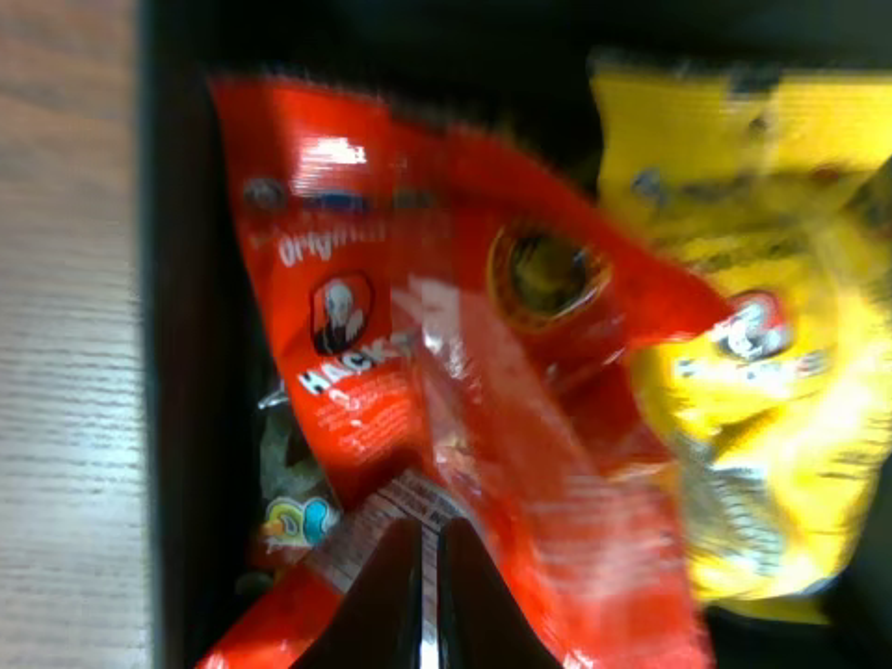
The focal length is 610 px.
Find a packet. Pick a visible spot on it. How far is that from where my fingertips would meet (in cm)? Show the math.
Where the fingertips would meet: at (420, 548), depth ≈ 9.5 cm
Packet: at (746, 184), depth ≈ 14.5 cm
Forward = object depth − fingertip depth = 14.5 − 9.5 = 5.0 cm
Right of the fingertips ≈ 7.8 cm
Down from the fingertips ≈ -7.0 cm
Total distance = √(forward² + right² + down²) = √(5.0² + 7.8² + (-7.0)²) = 11.6 cm
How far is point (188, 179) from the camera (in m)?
0.110
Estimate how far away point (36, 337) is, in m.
0.168
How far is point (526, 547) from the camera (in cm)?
10.3
